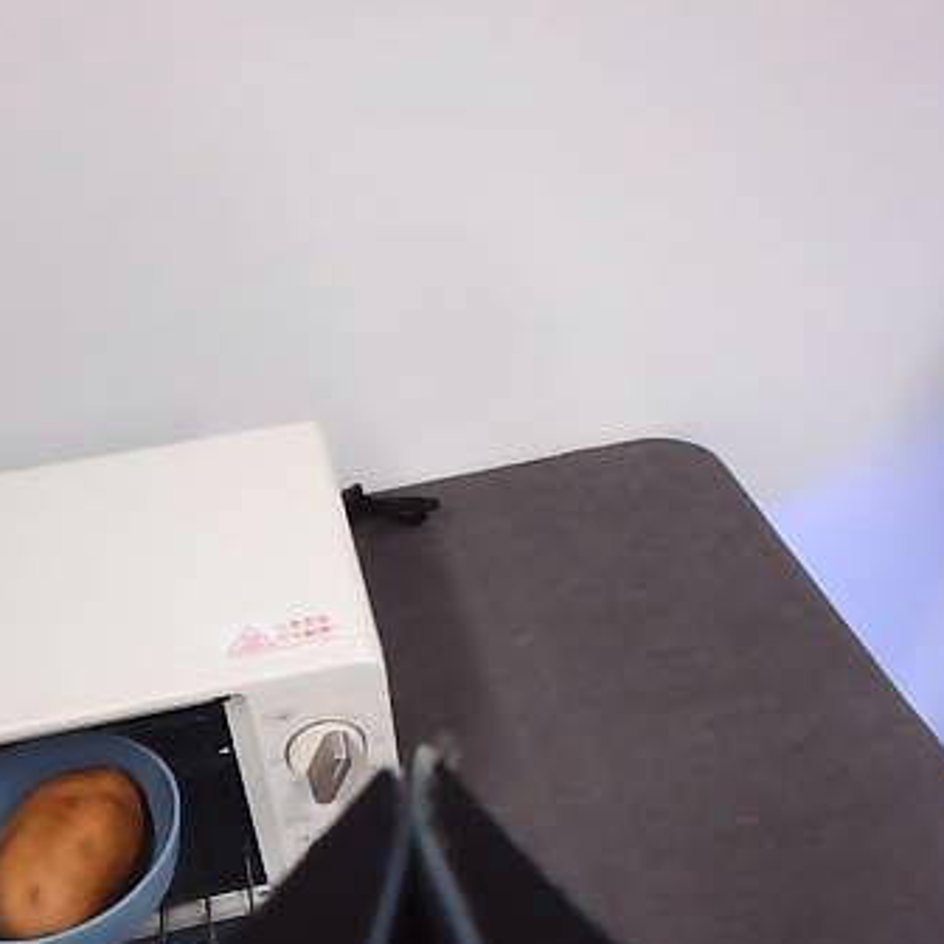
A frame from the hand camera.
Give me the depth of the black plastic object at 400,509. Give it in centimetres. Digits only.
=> 97.7
